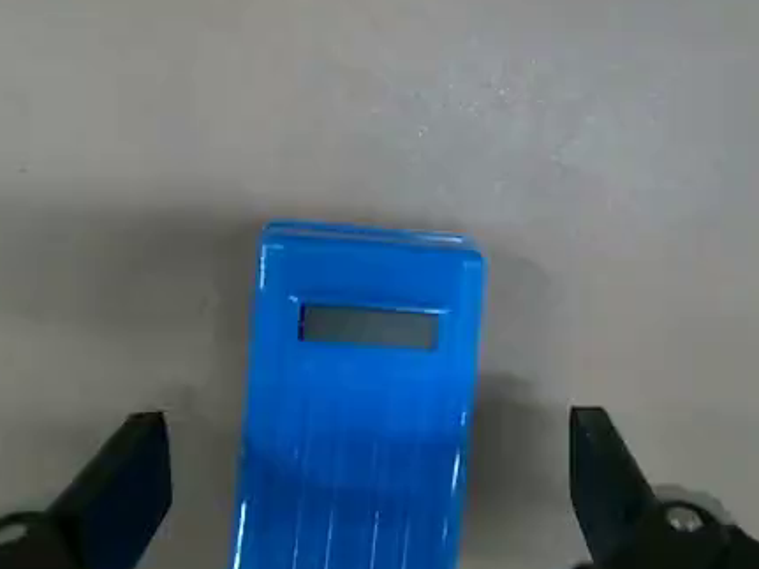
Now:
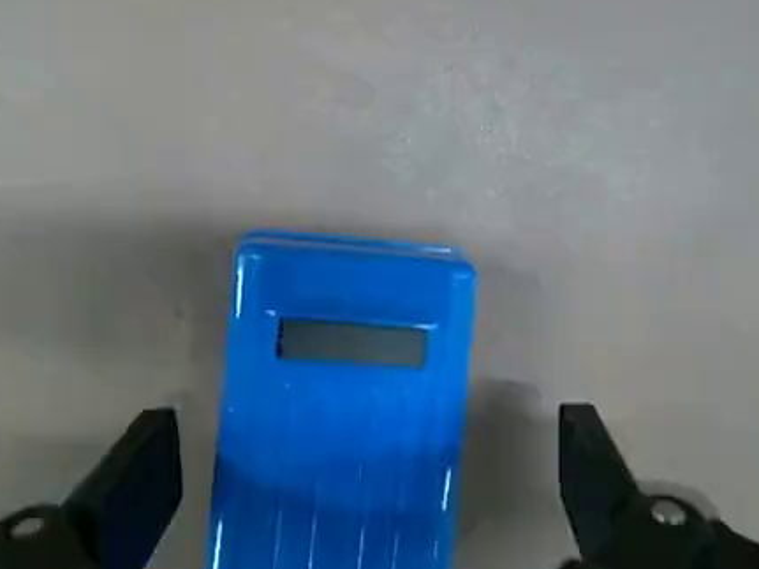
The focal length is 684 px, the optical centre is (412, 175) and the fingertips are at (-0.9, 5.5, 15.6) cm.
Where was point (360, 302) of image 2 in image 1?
[376, 288]
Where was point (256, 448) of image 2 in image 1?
[278, 429]
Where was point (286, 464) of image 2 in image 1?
[306, 443]
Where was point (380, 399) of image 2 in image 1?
[395, 382]
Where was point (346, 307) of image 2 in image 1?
[363, 293]
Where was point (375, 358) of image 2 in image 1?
[390, 342]
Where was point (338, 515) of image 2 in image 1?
[354, 498]
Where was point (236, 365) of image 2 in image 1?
[262, 348]
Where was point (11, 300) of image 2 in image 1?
[34, 288]
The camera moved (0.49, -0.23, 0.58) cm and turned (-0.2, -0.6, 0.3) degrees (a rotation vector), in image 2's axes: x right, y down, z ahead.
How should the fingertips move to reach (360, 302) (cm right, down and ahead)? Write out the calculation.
In image 1: (376, 288)
Lens distortion: small
Corrected for the turn = (376, 288) rotated by (0.2, 0.6, -0.3) degrees = (384, 286)
Disparity in x = 384 - 360 = 24 px
Pixels from centre = 384 - 412 = -28 px
Depth = (focal length * move right - pixels from centre * move ahead) / disparity = (684 * 0.49 - (-28) * 0.58) / 24 = (335.16 - (-16.24)) / 24 = 351.4 / 24 = 14.6 cm
Right of the camera = (x - centre x) * depth / focal length = (360 - 412) * 14.6 / 684 = -1.1 cm
Down from the camera = (y - centre y) * depth / focal length = (302 - 175) * 14.6 / 684 = 2.7 cm
Offset = (right, down, depth) - fingertips = (-1.1, 2.7, 14.6) - (-0.9, 5.5, 15.6) = (-0.2, -2.8, -1.0) cm
If I closed now, would that point be between the fingertips? no
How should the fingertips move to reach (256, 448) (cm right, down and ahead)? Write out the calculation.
In image 1: (278, 429)
Lens distortion: small
Corrected for the turn = (278, 429) rotated by (0.2, 0.6, -0.3) degrees = (287, 426)
Disparity in x = 287 - 256 = 31 px
Pixels from centre = 287 - 412 = -125 px
Depth = (focal length * move right - pixels from centre * move ahead) / disparity = (684 * 0.49 - (-125) * 0.58) / 31 = (335.16 - (-72.5)) / 31 = 407.66 / 31 = 13.2 cm
Right of the camera = (x - centre x) * depth / focal length = (256 - 412) * 13.2 / 684 = -3.0 cm
Down from the camera = (y - centre y) * depth / focal length = (448 - 175) * 13.2 / 684 = 5.3 cm
Offset = (right, down, depth) - fingertips = (-3.0, 5.3, 13.2) - (-0.9, 5.5, 15.6) = (-2.1, -0.2, -2.4) cm
If I closed now, would that point be between the fingertips? maybe
